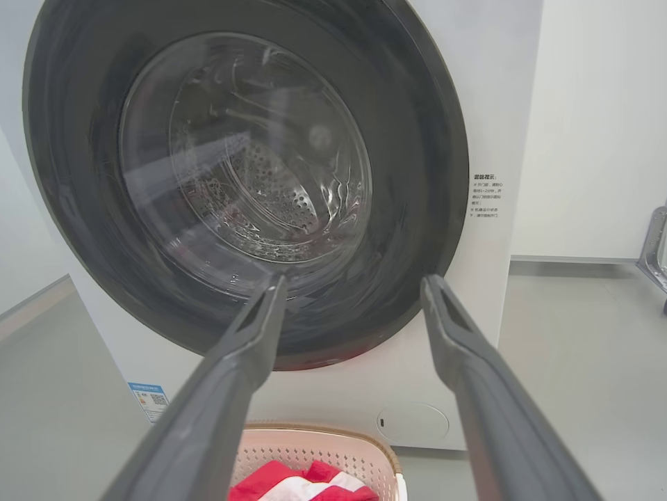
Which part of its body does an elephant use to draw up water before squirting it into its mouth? An elephant uses its trunk to draw up water.
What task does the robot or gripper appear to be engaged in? It appears to be doing the laundry at a front-loading washing machine.
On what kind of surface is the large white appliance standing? A smooth grey floor
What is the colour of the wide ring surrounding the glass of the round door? The wide ring around the glass is dark grey.
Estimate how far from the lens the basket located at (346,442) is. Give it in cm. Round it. 45 centimeters
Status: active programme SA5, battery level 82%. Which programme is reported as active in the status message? The active programme is SA5.
